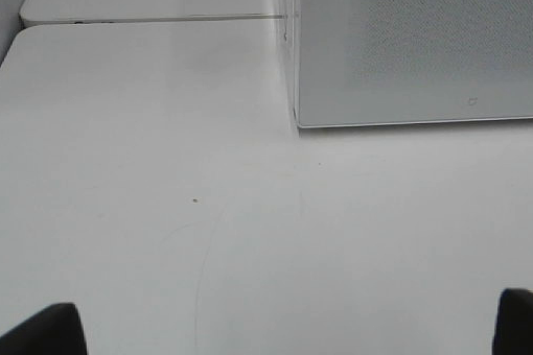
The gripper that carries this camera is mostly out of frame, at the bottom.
<question>Give the lateral move that would center the gripper on the microwave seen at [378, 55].
(A) 8.6 cm right
(B) 8.6 cm left</question>
<answer>(A) 8.6 cm right</answer>
<question>How far must I push the gripper forward so the fingertips line up with the microwave?
(A) 61.3 cm
(B) 39.3 cm</question>
<answer>(B) 39.3 cm</answer>
<question>Given the wrist camera frame, should the end effector be moved up or down to point directly at the microwave?
(A) down
(B) up</question>
<answer>(B) up</answer>
